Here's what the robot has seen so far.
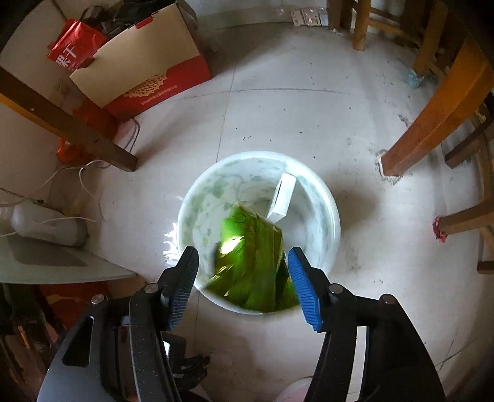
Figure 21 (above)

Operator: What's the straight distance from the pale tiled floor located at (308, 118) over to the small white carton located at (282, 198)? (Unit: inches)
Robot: 11.4 inches
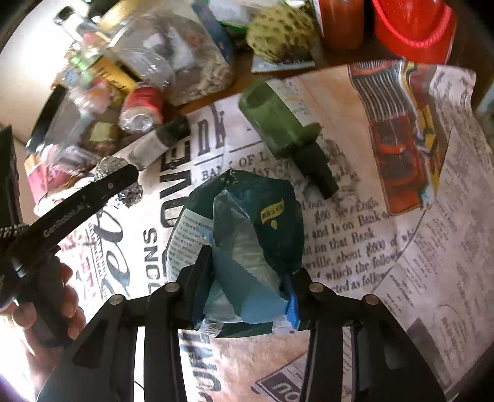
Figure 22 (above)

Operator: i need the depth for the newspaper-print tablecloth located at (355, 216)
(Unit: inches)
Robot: 4.5 inches
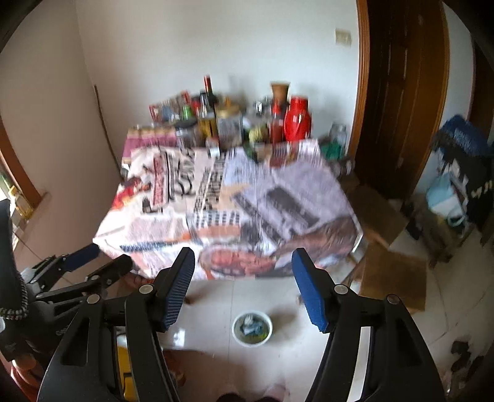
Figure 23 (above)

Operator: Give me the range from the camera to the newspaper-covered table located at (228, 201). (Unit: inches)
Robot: 20.9 inches
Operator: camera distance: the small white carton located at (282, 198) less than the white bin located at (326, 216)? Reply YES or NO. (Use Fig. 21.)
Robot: NO
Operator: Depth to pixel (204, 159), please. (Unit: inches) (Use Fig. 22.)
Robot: 6.6 inches
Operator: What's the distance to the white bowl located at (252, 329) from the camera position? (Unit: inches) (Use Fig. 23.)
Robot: 30.8 inches
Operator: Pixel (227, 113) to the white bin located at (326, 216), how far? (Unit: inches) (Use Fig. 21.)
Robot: 15.2 inches
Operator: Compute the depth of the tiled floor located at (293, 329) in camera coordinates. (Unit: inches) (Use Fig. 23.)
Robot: 33.1 inches
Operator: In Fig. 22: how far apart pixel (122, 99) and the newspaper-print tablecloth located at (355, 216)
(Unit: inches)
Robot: 12.7 inches
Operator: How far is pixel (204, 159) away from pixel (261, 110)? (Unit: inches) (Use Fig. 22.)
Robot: 2.8 inches
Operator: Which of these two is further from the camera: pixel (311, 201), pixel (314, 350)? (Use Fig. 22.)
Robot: pixel (311, 201)
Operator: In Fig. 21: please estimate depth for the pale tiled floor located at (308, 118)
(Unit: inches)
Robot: 15.8 inches
